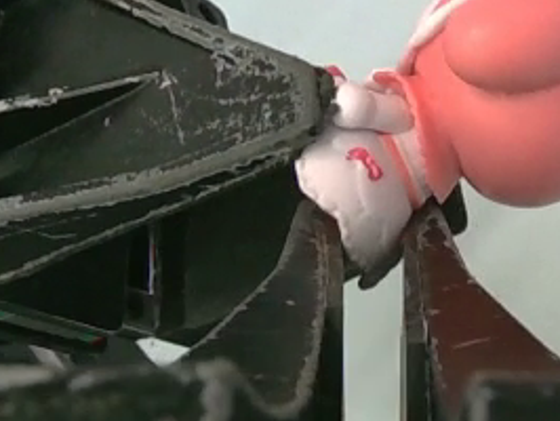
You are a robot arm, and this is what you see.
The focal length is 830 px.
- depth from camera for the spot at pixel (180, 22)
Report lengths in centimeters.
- Roughly 14.0 centimeters from the viewpoint.
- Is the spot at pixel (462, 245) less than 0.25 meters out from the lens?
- No
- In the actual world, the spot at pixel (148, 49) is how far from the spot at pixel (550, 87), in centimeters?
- 7.0 centimeters
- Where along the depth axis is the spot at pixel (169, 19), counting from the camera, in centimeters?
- It's about 14.1 centimeters away.
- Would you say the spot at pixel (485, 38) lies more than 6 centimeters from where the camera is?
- Yes
